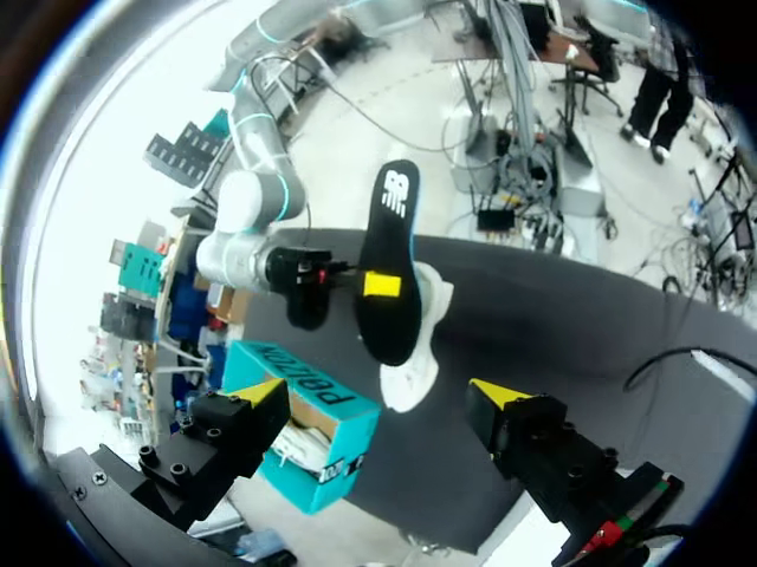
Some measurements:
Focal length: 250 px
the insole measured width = 66 mm
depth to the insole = 293 mm
